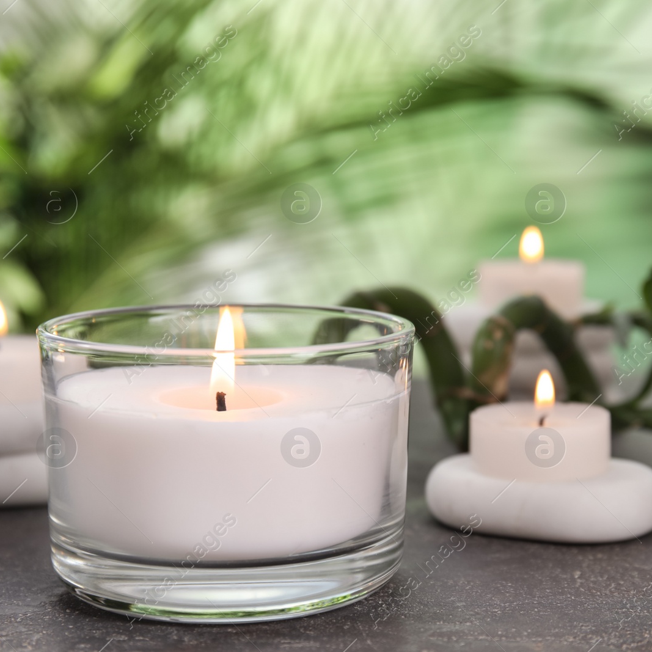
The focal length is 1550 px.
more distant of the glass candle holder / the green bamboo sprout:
green bamboo sprout
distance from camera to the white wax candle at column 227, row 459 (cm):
37.1
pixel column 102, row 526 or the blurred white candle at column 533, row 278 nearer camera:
pixel column 102, row 526
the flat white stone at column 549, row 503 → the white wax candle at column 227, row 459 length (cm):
10.7
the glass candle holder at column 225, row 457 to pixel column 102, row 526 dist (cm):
3.7
